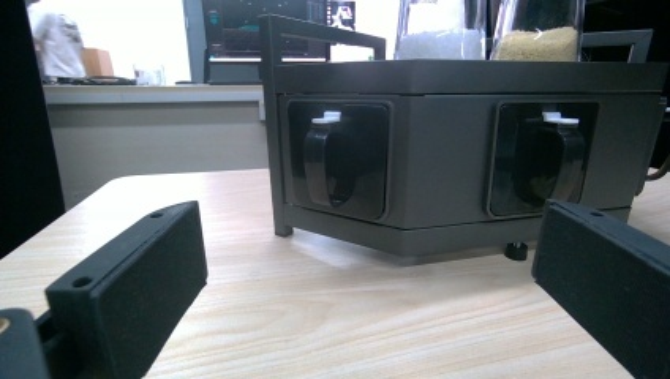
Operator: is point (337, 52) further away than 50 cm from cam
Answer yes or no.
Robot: no
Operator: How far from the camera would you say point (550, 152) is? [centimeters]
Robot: ~20.4 cm
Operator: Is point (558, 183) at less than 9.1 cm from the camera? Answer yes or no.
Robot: no
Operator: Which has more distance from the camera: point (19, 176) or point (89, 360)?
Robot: point (19, 176)
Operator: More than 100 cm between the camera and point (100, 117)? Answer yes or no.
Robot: yes
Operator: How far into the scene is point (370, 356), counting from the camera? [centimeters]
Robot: ~15.6 cm
